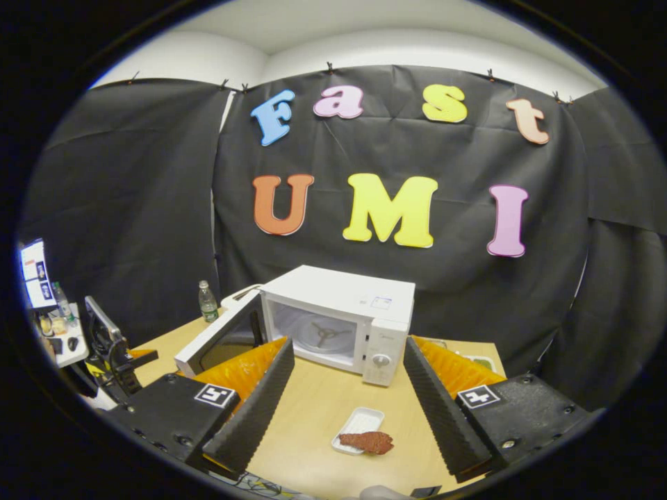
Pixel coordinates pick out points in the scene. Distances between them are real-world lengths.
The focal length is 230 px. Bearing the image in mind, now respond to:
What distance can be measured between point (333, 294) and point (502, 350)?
2.872 feet

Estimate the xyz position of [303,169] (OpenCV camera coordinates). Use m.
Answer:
(-0.139, -0.419, 0.960)

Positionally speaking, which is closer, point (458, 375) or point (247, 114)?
point (458, 375)

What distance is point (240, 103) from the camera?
1022 millimetres

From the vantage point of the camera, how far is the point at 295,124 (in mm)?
942

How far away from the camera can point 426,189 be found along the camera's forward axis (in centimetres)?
80.8

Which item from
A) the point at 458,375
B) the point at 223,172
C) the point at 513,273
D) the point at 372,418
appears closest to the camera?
the point at 458,375

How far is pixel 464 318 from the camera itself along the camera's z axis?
79.0 centimetres

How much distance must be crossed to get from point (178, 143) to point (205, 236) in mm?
637

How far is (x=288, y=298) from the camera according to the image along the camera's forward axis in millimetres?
586

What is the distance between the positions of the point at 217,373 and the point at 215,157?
1402 mm

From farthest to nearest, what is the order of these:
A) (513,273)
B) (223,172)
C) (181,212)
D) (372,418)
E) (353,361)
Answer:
1. (223,172)
2. (181,212)
3. (513,273)
4. (353,361)
5. (372,418)

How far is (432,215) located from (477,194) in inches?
8.66

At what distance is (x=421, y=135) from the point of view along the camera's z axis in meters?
0.77

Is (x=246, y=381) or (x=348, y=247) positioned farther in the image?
(x=348, y=247)

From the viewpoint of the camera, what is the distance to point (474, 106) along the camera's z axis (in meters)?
0.63

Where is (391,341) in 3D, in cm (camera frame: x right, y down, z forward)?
(12.7, 23.1, 44.6)

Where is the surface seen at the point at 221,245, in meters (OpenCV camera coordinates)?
(-0.670, -0.033, 1.210)

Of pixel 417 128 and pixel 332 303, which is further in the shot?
pixel 417 128

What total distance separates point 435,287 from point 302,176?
801mm

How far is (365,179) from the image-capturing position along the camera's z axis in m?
0.88

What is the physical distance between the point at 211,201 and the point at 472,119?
145.6cm

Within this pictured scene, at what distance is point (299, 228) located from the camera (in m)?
1.02
